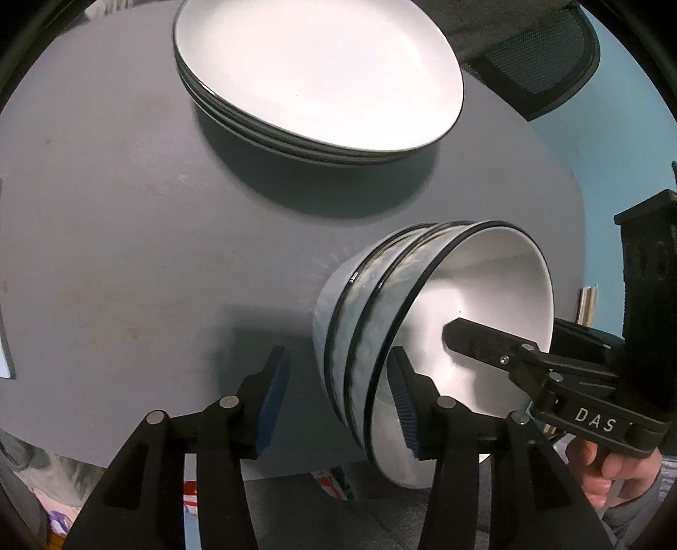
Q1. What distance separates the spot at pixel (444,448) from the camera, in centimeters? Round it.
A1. 6cm

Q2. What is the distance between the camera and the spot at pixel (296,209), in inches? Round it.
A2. 5in

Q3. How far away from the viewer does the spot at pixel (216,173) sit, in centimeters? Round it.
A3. 11cm

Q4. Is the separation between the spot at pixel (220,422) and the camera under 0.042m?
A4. nope

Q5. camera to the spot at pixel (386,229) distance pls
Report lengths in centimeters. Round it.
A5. 15cm

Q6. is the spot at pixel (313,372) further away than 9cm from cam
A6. yep

